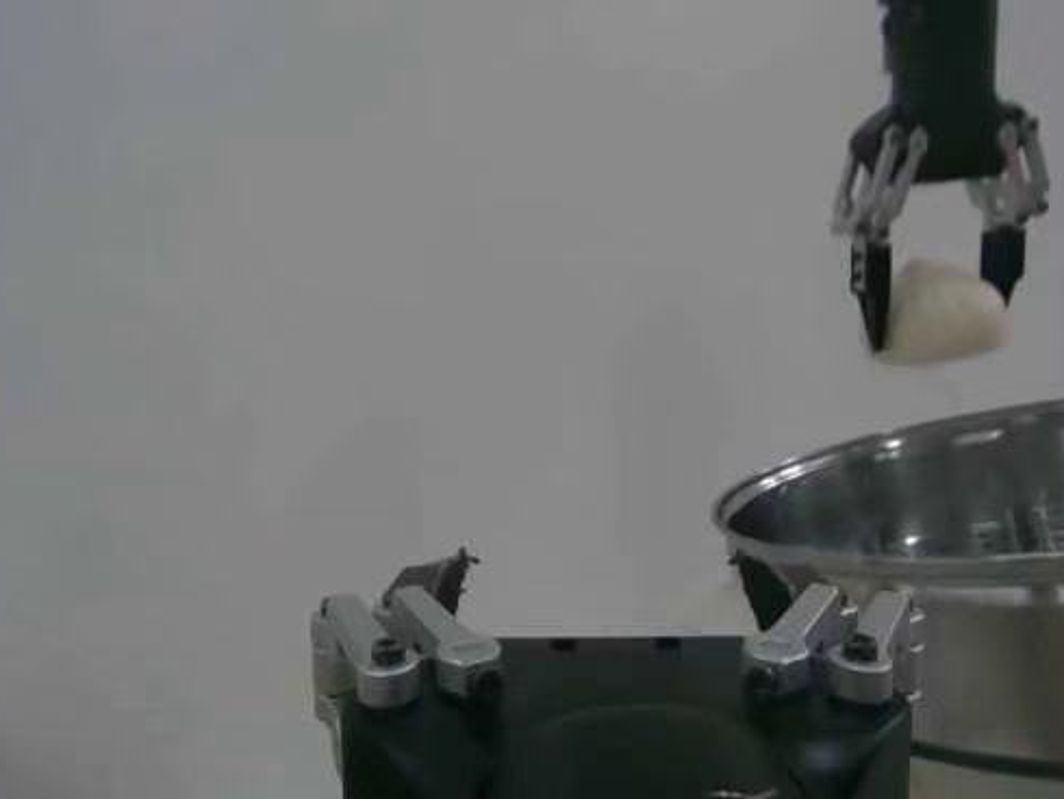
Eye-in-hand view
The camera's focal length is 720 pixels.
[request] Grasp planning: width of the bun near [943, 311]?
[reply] Just about 6.4 centimeters.
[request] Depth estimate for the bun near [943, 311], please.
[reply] The depth is 38.1 centimeters.
